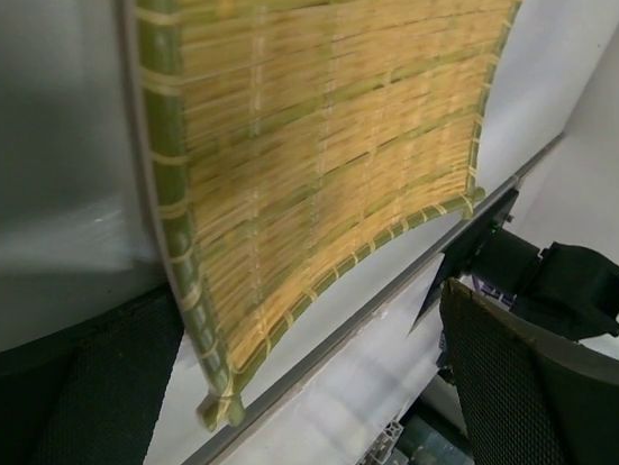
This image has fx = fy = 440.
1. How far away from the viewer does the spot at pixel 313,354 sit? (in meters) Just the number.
0.285
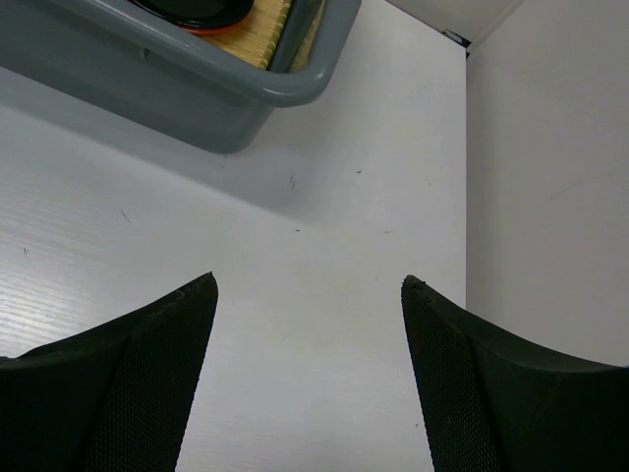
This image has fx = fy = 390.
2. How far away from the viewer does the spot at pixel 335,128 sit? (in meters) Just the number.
0.448
